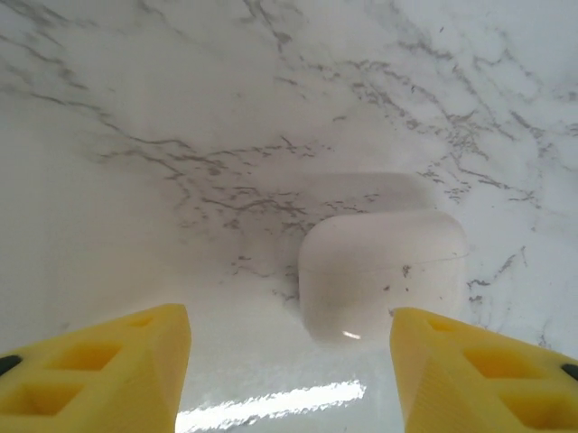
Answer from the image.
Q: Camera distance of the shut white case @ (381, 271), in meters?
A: It's 0.105 m away.
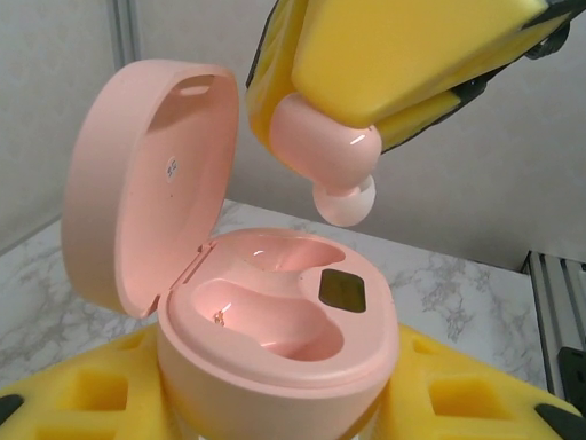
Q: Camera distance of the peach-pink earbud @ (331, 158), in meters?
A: It's 0.076 m away.
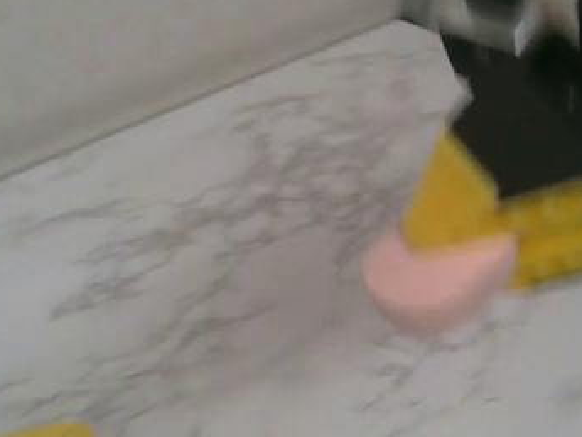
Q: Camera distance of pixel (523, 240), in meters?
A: It's 0.224 m away.
